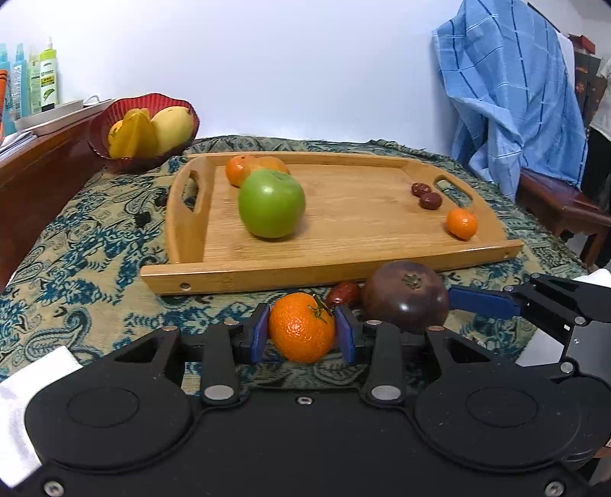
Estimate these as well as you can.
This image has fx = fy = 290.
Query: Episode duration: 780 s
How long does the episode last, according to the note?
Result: 780 seconds
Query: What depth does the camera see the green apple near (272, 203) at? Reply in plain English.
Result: It's 23.0 cm away.
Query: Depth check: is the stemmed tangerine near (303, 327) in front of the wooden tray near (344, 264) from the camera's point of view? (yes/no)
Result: Yes.
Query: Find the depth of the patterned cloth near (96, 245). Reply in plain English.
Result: About 24.2 cm from the camera.
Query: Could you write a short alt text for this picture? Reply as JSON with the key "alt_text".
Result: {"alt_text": "A black gripper holds an orange fruit in front of a wooden tray with more fruit on a patterned cloth."}
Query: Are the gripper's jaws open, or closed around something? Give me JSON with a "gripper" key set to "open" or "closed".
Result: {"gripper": "closed"}
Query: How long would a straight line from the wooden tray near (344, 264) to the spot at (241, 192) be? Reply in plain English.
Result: Approximately 10.4 cm.
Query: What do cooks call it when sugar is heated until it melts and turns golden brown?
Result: Caramelization
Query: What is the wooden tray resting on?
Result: It rests on a surface covered with a patterned cloth in blue-green and beige.
